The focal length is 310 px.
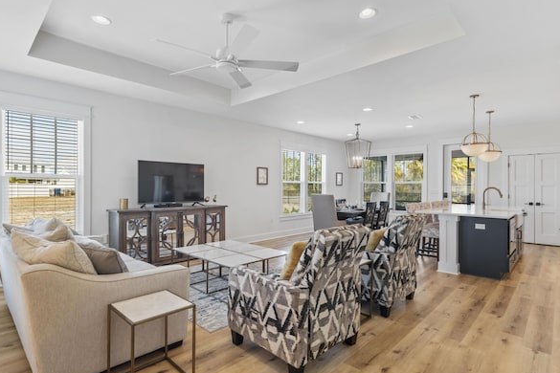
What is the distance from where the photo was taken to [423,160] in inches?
325

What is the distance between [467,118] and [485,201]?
7.31 feet

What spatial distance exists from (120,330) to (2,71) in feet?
11.9

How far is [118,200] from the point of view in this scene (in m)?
4.59

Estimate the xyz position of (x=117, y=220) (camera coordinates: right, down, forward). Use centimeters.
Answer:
(-223, 47, 422)

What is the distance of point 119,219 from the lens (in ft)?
13.7

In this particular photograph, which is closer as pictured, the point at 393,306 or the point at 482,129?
the point at 393,306

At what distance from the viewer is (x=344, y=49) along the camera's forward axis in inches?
144

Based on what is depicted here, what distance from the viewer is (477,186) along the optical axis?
293 inches

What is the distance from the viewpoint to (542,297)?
353 centimetres

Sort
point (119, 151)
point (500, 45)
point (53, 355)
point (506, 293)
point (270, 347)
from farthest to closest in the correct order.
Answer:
point (119, 151), point (506, 293), point (500, 45), point (270, 347), point (53, 355)

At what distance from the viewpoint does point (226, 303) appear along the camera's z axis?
10.6 ft

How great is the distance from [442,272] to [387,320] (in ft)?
6.83

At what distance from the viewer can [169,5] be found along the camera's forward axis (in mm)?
2754

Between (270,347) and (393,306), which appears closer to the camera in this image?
(270,347)

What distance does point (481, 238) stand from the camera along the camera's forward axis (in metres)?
4.35

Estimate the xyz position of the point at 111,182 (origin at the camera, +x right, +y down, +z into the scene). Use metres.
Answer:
(-2.48, -0.06, 4.53)

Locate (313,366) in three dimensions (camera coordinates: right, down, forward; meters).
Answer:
(0.23, 1.23, 2.15)

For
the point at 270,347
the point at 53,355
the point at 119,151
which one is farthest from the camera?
the point at 119,151

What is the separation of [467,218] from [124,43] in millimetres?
4924

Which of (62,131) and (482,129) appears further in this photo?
(482,129)

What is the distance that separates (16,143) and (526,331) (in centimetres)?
568

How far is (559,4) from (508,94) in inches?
104
